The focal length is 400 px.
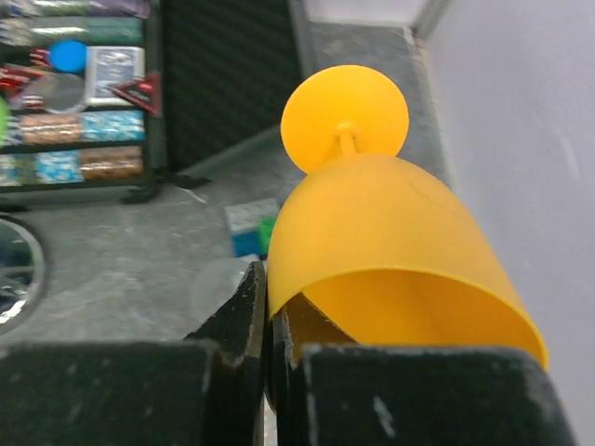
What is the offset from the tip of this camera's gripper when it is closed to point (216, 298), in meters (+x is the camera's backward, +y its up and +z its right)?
(-0.336, -0.075, -0.089)

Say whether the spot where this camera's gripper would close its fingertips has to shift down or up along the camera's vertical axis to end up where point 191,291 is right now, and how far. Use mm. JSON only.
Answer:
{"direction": "down", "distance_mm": 66}

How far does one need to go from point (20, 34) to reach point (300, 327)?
2.013 feet

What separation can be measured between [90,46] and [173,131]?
0.542 ft

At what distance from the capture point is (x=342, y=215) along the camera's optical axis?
0.11 metres

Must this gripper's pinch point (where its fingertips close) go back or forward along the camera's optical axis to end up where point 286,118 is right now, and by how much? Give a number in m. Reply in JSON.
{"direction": "forward", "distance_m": 0.080}

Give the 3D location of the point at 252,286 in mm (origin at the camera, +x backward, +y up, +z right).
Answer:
(-114, -18, -13)

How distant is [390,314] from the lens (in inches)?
6.01

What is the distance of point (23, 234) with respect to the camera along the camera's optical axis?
45.2 cm

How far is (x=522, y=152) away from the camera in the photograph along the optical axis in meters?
0.51

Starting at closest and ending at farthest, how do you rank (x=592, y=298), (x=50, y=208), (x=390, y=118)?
(x=390, y=118) < (x=592, y=298) < (x=50, y=208)

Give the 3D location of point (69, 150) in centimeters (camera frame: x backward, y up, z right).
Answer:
(-46.0, 8.7, -27.1)

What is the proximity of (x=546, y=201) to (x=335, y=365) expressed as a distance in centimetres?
52.4

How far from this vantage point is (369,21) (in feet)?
2.30

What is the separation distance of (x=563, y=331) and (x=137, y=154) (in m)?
0.52

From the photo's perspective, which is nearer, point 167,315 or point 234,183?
point 167,315

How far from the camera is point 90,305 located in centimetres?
45.6

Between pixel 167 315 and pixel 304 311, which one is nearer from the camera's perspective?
pixel 304 311

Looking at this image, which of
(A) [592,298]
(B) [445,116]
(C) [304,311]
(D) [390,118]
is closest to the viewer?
(C) [304,311]

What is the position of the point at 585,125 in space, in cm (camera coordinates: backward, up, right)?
(-42.7, 10.0, 29.4)

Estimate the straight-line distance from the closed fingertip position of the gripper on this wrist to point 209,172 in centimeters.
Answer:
32.8

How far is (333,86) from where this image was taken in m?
0.22

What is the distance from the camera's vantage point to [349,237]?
10.3 centimetres

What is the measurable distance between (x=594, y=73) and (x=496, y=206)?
190mm

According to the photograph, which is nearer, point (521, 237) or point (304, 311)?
point (304, 311)

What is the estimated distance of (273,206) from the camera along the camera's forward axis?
49.8 cm

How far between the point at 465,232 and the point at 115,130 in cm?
46.2
